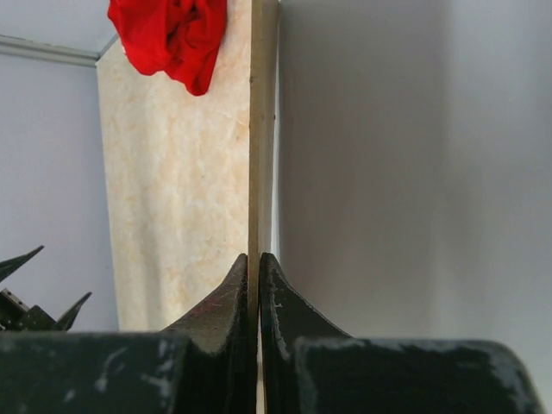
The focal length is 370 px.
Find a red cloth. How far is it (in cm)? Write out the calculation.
Pixel: (169, 29)
Edge pixels: (124, 47), (218, 47)
Size in the image = 218 - 124 = 94 px
Actual size ~ 11.9 cm
Depth = focal length * actual size / size in the image = 370 * 11.9 / 94 = 46.8 cm
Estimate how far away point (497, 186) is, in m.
0.229
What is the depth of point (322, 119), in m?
0.333
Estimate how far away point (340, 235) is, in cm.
32.2
